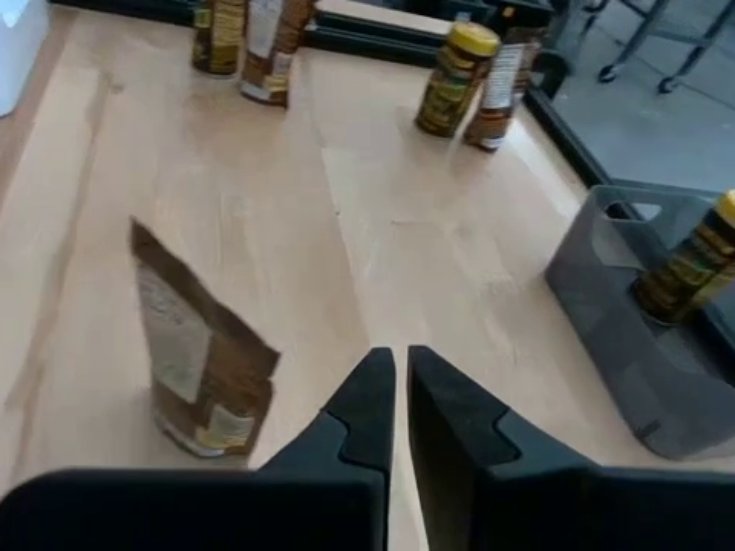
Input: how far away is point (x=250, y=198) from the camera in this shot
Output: Relative to the camera, point (x=250, y=198) sits at a depth of 39.0 centimeters.
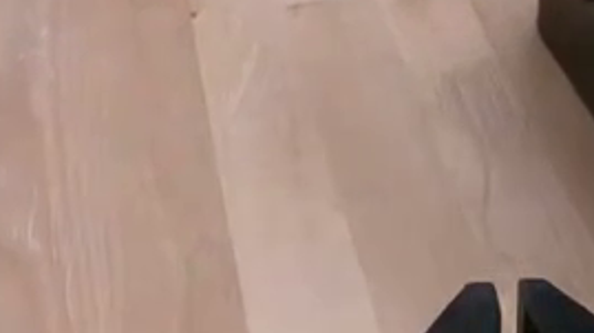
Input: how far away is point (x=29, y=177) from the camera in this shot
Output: Relative to the camera, point (x=29, y=177) sits at a depth of 32.6 centimeters.
